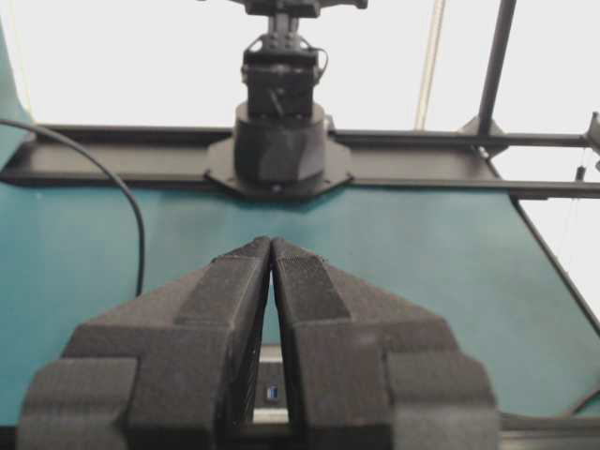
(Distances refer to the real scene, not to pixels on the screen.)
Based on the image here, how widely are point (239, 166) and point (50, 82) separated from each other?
587mm

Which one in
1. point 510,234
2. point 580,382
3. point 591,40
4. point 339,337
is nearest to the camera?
point 339,337

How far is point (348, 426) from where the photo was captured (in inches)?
2.17

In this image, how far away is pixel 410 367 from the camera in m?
0.061

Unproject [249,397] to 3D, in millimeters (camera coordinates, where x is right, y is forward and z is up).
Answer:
(-7, 100, -29)

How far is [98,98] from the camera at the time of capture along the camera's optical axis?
3.772 feet

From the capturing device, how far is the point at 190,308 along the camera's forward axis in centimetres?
7.5

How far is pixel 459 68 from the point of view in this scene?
1118 millimetres

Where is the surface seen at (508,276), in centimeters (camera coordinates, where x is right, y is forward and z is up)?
(22.5, 61.0, -5.6)

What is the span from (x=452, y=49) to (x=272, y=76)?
57.4 cm

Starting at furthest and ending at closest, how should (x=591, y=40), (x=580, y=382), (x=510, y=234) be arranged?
(x=591, y=40)
(x=510, y=234)
(x=580, y=382)

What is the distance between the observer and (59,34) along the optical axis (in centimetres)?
109.1

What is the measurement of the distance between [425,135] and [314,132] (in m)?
0.258

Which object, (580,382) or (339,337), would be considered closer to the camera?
(339,337)

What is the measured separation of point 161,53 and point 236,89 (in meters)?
0.152

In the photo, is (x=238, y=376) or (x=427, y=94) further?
(x=427, y=94)

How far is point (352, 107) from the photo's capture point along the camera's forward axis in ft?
3.795

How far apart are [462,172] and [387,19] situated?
1.302ft

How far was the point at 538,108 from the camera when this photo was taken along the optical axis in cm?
109.4

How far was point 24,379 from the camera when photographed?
47.2 centimetres

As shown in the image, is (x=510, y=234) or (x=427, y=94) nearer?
(x=510, y=234)

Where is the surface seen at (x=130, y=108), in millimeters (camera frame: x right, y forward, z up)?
(-306, 1153, 219)

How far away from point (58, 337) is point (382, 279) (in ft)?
1.011
